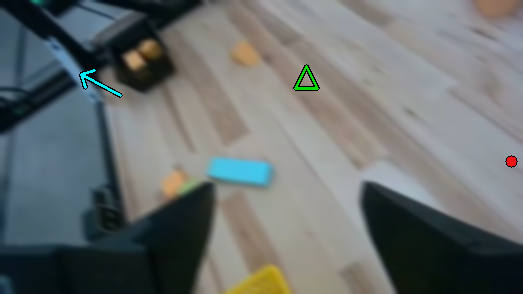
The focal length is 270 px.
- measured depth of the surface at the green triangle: 0.426 metres
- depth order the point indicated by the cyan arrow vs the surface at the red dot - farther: The point indicated by the cyan arrow
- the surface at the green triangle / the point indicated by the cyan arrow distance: 0.484 metres
